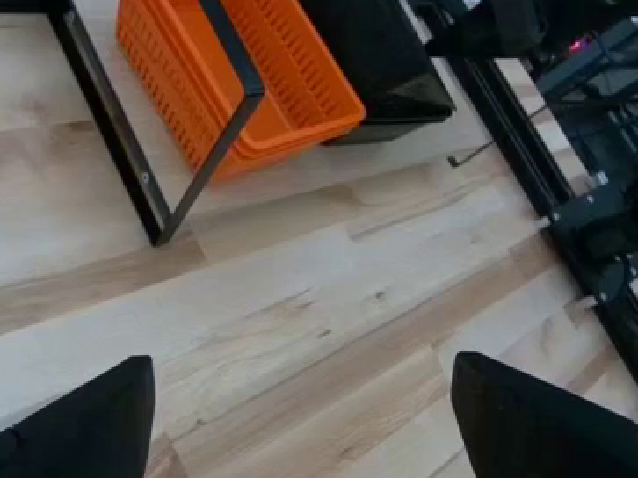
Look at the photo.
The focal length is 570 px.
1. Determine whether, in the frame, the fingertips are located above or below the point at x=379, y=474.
Above
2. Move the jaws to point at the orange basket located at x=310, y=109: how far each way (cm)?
Right by 3.1 centimeters, up by 3.2 centimeters
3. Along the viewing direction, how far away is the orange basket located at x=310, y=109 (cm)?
Approx. 40.9 centimeters
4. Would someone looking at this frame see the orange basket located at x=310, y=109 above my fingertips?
Yes
